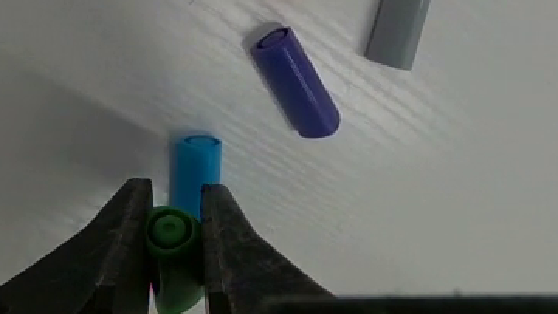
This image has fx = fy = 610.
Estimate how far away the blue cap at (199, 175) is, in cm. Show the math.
Physical span: about 1.2 cm
Endpoints: (172, 173), (218, 178)
Span in pixels = sqrt((218 - 172)^2 + (178 - 173)^2) = 46 px
Depth = focal length * physical span / span in pixels = 610 * 1.2 / 46 = 15.9 cm
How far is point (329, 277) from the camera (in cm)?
19.0
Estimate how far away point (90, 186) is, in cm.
16.0
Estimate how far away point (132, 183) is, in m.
0.144
